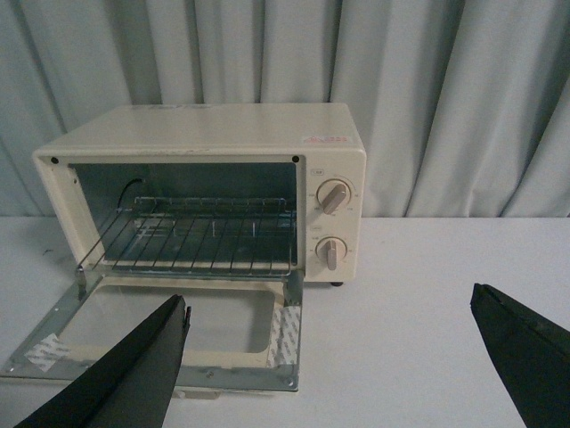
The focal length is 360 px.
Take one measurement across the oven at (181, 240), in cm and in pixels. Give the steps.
True size ≈ 35.4 cm
Opposite edges: (64, 232), (356, 254)
Apparent size = √((356 - 64)² + (254 - 232)²) = 293 px
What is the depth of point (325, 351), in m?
0.392
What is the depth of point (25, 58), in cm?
50.6
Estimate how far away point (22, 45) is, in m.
0.496
